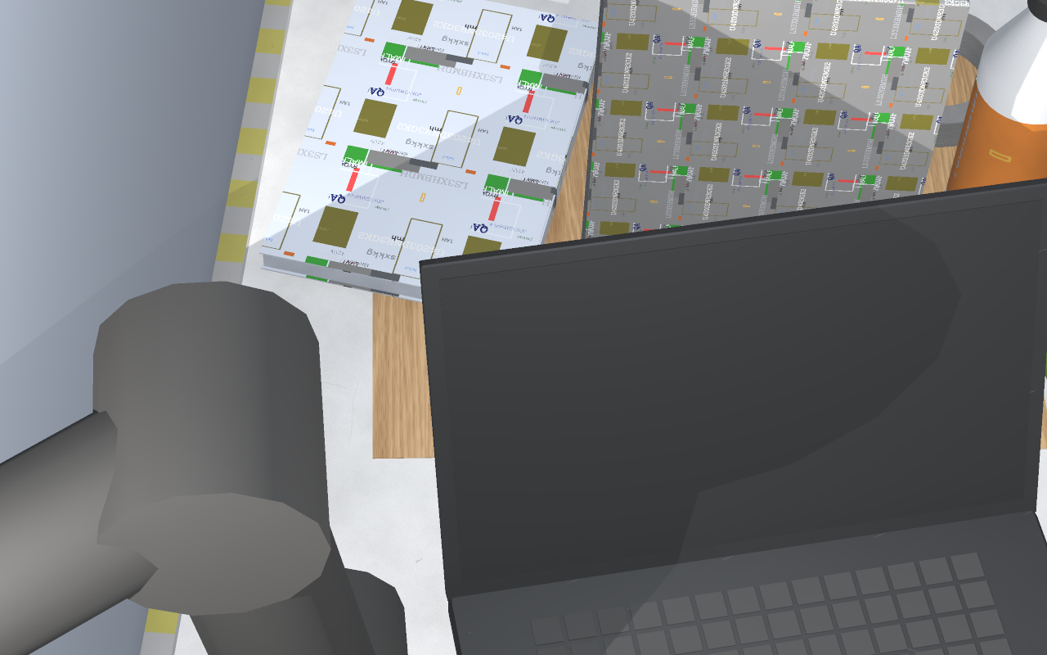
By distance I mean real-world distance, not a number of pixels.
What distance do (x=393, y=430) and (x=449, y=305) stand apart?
19.2cm

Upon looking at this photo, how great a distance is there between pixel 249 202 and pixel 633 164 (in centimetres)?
135.3

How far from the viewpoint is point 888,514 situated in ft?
4.671

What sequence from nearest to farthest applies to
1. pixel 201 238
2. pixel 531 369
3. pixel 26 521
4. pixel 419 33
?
pixel 26 521 → pixel 531 369 → pixel 419 33 → pixel 201 238

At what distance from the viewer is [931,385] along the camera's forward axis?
1.385 m

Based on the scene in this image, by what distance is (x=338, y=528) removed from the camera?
4.707ft

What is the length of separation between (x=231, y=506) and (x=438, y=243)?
61.6 cm

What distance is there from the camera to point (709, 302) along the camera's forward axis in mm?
1331

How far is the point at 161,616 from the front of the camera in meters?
2.404

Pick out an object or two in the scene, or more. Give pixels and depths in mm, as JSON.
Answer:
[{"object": "book", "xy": [433, 141], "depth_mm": 1588}]

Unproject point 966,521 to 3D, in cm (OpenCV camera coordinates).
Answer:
(25.9, 11.3, 143.7)

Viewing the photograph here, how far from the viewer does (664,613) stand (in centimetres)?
139.4

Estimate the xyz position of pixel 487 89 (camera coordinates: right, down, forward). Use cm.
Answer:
(-2.4, -15.6, 161.6)

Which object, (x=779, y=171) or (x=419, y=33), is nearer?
(x=779, y=171)

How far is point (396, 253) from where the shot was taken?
5.031 ft

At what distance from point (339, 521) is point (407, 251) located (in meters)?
0.191

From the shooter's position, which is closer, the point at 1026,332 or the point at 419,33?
the point at 1026,332

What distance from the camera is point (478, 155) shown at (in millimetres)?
1582
